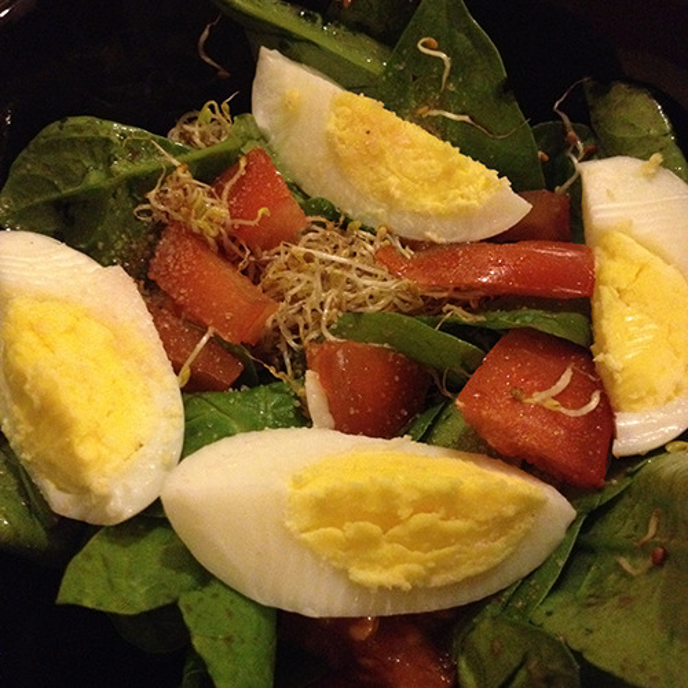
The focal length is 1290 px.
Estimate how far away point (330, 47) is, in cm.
21.0
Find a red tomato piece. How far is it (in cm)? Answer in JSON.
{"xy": [500, 269], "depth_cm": 19.5}
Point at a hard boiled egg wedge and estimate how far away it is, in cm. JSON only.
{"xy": [359, 523], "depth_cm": 16.6}
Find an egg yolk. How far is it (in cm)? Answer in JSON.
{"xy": [410, 518], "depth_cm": 16.8}
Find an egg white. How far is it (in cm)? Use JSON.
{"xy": [277, 560], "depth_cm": 16.8}
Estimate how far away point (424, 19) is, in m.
0.207
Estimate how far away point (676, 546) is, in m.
0.169
